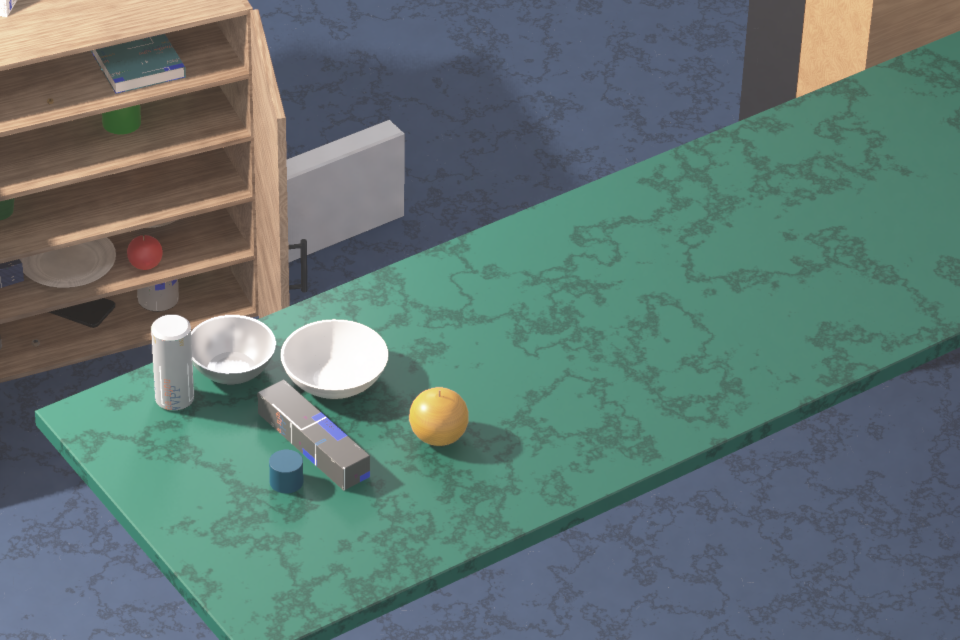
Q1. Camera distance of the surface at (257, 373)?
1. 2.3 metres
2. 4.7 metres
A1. 2.

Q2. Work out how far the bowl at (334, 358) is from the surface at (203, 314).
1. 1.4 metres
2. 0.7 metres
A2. 1.

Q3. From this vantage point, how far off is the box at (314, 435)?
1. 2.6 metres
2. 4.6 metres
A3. 2.

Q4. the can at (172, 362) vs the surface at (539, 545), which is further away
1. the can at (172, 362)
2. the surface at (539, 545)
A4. 2.

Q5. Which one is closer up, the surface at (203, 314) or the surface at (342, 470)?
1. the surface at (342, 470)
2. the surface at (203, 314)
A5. 1.

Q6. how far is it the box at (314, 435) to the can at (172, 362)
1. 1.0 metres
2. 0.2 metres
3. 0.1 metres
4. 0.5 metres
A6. 2.

